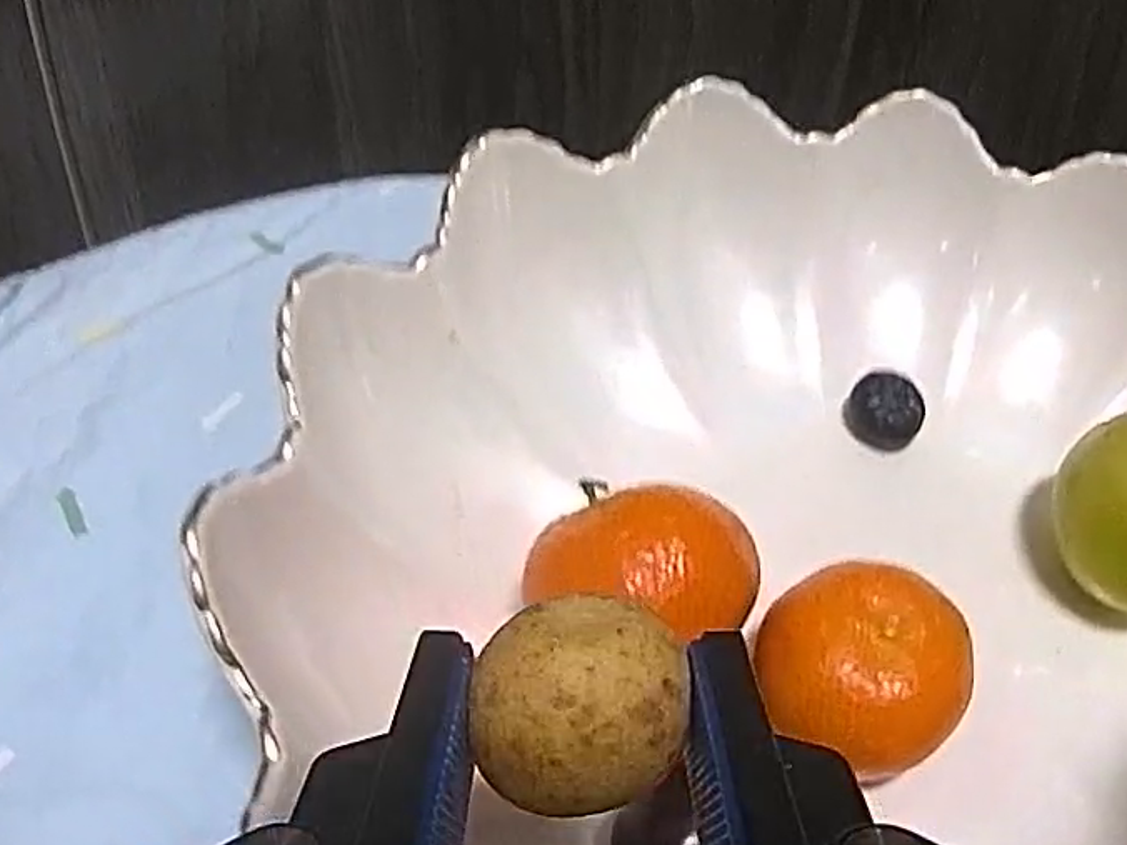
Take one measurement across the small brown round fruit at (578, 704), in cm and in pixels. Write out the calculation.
Real size ≈ 2.5 cm
Opposite edges: (578, 594), (578, 817)
Apparent size = 817 - 594 = 223 px
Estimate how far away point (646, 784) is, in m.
0.108
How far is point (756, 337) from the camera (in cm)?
27.0
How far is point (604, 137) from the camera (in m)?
0.506
